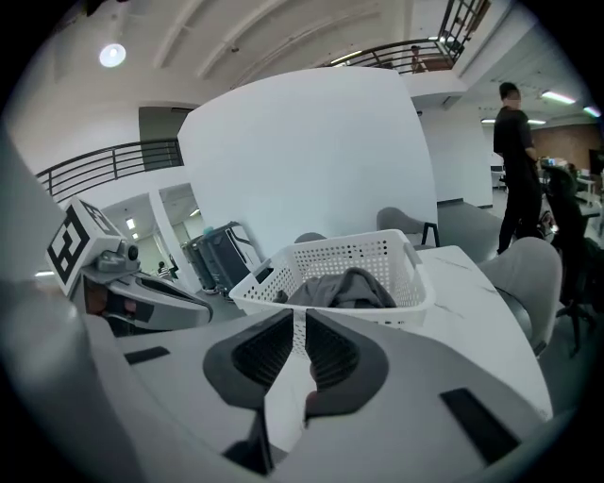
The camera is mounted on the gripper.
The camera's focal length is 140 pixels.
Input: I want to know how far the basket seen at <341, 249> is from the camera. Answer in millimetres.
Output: 389 millimetres
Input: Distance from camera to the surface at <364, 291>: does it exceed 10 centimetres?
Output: yes
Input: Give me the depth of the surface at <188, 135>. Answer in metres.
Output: 2.064 metres
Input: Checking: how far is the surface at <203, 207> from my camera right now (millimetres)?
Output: 2626 millimetres
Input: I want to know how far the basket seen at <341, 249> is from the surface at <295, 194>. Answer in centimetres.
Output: 136.0 centimetres
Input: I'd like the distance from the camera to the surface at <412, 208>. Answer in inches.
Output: 43.9 inches
